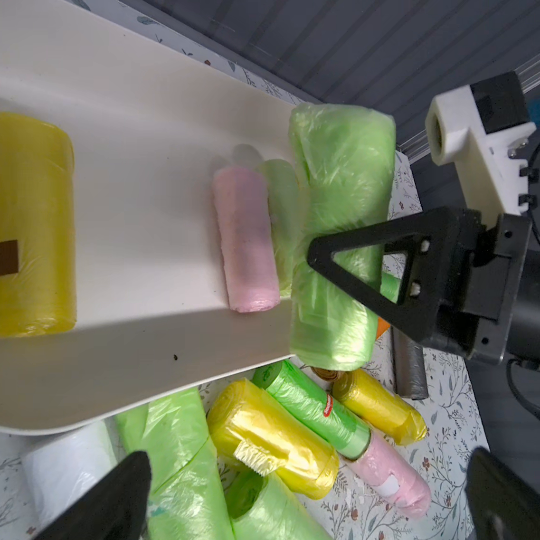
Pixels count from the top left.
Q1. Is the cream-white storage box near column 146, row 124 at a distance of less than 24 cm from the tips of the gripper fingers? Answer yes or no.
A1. no

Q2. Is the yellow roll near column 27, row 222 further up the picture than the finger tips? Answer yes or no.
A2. yes

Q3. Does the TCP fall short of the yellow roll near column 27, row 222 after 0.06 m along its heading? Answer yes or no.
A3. yes

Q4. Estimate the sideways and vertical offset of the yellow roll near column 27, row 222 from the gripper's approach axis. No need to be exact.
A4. left by 17 cm / up by 3 cm

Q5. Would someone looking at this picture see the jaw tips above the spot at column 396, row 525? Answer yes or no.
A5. yes

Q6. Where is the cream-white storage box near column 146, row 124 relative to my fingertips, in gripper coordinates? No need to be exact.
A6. left by 15 cm / up by 8 cm / forward by 28 cm

